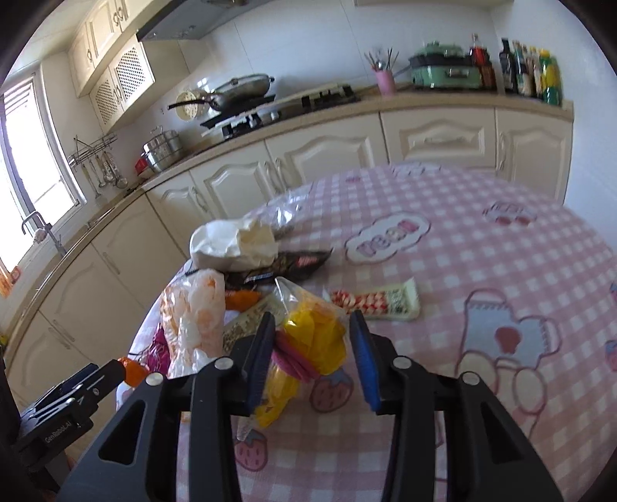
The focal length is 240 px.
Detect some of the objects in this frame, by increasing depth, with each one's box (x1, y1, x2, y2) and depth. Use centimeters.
1. clear plastic food bag: [160, 270, 225, 378]; 14.8 cm
2. black snack wrapper: [225, 250, 332, 290]; 20.1 cm
3. crumpled white paper bag: [190, 218, 278, 272]; 20.2 cm
4. clear plastic food bag: [245, 184, 312, 240]; 33.7 cm
5. pink utensil cup: [375, 70, 396, 96]; 80.7 cm
6. stainless steel pot: [168, 74, 275, 112]; 82.7 cm
7. gas stove: [201, 83, 360, 148]; 88.9 cm
8. stainless steel pot: [143, 126, 185, 173]; 120.7 cm

